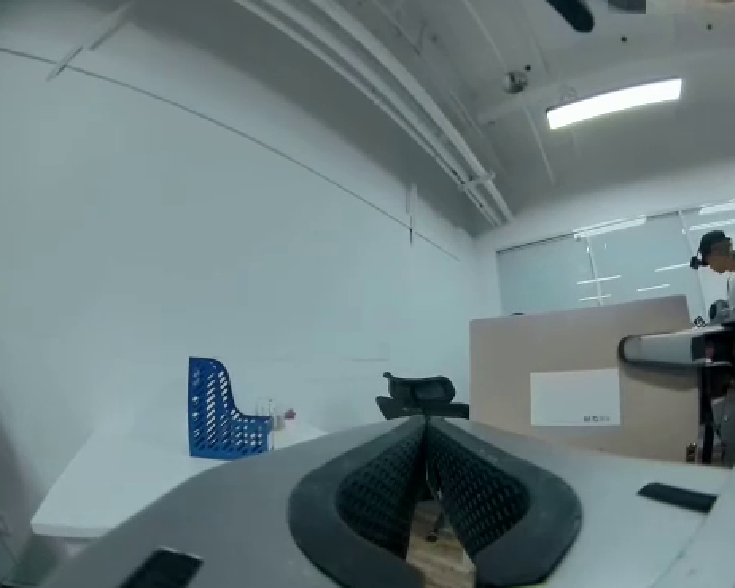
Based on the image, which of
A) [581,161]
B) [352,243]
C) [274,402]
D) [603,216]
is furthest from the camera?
[581,161]

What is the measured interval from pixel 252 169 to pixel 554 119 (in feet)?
7.310

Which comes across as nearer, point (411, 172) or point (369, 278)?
point (369, 278)

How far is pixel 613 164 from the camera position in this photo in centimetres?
177.1

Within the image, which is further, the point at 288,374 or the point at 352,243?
the point at 352,243

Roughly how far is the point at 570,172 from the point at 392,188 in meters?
2.385

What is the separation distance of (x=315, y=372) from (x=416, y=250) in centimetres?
130.4

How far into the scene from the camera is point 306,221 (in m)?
1.334

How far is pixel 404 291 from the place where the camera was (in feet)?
5.946

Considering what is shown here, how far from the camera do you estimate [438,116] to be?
1478mm

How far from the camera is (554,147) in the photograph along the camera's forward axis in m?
2.240

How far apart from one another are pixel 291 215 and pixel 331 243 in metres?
0.279

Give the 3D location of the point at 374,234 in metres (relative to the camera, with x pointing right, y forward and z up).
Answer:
(0.044, 1.692, 0.424)

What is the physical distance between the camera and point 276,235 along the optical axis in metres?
1.203

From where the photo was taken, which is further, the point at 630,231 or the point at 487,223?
the point at 487,223

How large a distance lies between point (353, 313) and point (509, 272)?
2.125 metres

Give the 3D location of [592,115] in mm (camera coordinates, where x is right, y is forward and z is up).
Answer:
(1731, 1161, 1536)

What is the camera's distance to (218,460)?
23.45 inches

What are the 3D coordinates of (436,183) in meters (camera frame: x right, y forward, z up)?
(0.754, 2.548, 1.287)

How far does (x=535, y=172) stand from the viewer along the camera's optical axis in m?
2.514

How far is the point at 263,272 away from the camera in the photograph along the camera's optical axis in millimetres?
1133

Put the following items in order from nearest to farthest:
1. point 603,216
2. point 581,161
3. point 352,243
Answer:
1. point 352,243
2. point 603,216
3. point 581,161

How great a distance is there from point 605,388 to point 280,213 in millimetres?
1376
